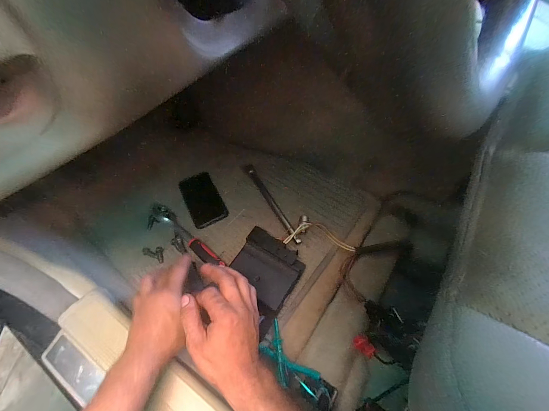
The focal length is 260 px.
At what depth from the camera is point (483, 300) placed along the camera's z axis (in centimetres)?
13.9

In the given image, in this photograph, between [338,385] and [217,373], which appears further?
[338,385]

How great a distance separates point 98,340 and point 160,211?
0.289 metres

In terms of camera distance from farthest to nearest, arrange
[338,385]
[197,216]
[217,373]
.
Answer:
[197,216] > [338,385] > [217,373]

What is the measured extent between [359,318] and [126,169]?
1.957ft

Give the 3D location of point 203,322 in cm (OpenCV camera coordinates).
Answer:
(-8.6, 14.3, 31.4)

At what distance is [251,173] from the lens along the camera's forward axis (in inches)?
25.61

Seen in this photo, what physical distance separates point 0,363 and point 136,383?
2.115 feet

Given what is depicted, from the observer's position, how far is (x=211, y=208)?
61.5cm

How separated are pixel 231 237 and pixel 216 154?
0.220 m

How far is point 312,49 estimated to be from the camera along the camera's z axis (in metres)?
0.553

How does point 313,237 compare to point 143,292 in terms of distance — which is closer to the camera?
point 143,292

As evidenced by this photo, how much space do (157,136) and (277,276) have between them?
1.425 ft

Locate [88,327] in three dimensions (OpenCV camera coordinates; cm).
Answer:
(-27.1, 17.8, 37.6)

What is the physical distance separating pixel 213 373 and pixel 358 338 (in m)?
0.259

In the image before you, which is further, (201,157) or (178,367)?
(201,157)

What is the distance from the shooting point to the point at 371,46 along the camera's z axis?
0.515 meters

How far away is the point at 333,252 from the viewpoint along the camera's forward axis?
537 mm

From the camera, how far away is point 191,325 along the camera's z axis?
0.307 meters

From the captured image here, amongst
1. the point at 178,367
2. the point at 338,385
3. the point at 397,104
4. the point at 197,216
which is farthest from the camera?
the point at 197,216

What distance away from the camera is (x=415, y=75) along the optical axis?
478 mm

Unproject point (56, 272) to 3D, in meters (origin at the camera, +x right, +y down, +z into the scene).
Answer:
(-0.328, 0.100, 0.389)

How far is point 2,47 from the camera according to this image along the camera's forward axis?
157 millimetres
